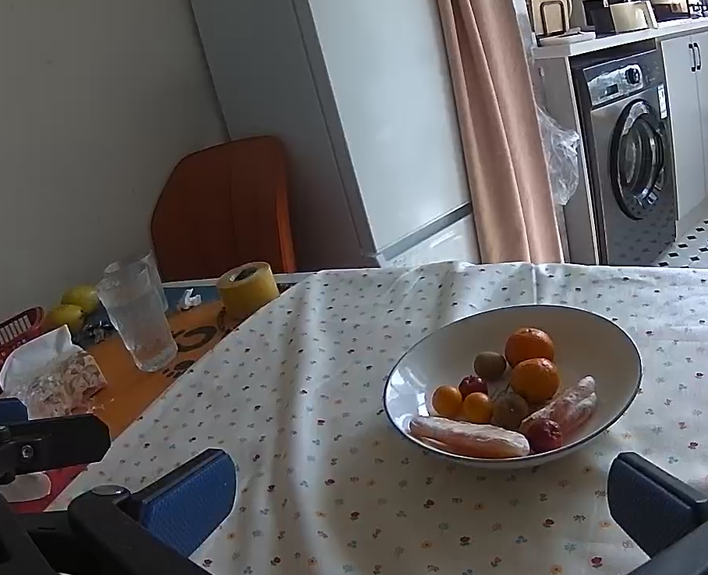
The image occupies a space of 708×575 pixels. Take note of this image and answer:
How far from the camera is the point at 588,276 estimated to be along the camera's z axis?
624mm

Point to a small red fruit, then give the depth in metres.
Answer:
(546, 435), 0.378 metres

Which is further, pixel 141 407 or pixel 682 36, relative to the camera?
pixel 682 36

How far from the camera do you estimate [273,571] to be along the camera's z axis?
372mm

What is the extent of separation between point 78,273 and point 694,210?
7.805ft

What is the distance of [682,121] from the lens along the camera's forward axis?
2.048m

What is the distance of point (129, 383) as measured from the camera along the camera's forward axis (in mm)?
709

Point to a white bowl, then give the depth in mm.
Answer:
(624, 359), 422 mm

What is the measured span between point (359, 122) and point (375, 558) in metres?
1.016

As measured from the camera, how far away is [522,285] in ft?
2.132

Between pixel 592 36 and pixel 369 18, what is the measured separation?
2.864 feet

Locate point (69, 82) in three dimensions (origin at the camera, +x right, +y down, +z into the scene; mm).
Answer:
(-751, -534, 1325)

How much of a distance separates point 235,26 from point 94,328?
83.7 centimetres

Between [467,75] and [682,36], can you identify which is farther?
[682,36]

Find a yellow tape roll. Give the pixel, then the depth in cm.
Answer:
[246, 289], 78.1 cm

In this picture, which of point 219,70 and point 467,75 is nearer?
point 467,75

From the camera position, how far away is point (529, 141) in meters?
1.435

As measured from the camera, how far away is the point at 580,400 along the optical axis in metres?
0.409

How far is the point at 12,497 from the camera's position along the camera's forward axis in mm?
536

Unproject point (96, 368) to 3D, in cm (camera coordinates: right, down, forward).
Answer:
(-34.0, 10.2, 70.6)
